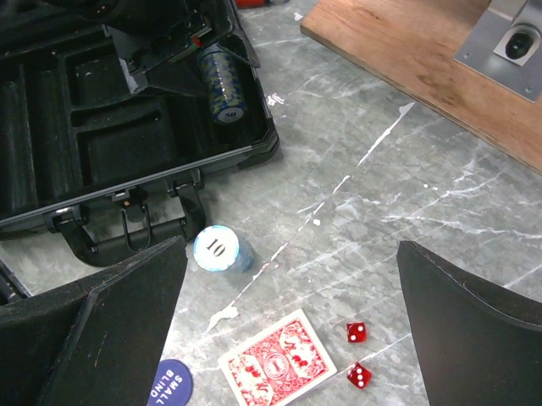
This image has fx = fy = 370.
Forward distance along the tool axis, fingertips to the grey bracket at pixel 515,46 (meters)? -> 0.274 m
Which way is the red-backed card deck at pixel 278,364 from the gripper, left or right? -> Left
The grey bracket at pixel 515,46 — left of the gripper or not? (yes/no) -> No
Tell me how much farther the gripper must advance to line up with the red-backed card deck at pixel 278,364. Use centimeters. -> 2.0 cm
